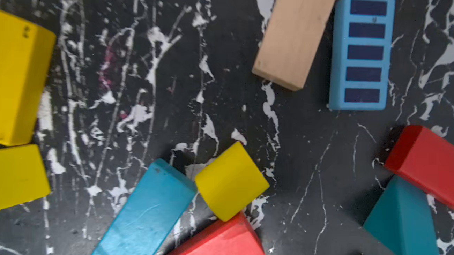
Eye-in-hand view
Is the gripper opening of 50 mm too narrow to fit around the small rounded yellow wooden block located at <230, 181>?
Nope.
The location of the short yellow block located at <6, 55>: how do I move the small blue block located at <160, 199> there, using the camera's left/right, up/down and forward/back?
70 mm left, 68 mm up, 15 mm back.
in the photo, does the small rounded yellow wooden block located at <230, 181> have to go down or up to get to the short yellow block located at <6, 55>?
Up.
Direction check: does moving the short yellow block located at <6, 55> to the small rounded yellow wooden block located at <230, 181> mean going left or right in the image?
Right.
